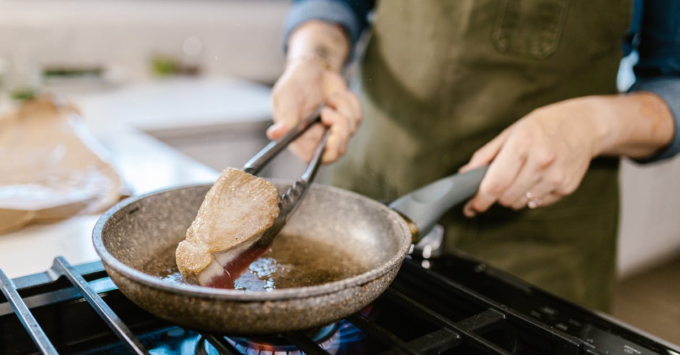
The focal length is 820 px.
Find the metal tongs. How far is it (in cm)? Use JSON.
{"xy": [298, 184], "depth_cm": 74.4}
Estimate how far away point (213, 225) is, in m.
0.66
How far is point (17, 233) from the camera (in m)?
0.89
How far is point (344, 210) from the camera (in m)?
0.78
